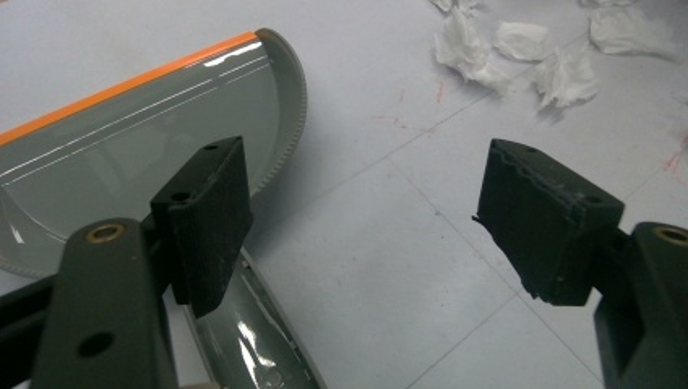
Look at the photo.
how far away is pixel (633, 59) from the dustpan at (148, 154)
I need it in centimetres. about 30 cm
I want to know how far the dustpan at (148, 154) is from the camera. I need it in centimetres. about 19 cm
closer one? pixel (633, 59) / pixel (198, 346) pixel (198, 346)
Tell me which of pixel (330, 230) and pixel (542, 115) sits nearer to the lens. pixel (330, 230)
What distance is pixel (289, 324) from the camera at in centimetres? about 12 cm
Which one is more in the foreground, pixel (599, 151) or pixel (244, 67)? pixel (599, 151)
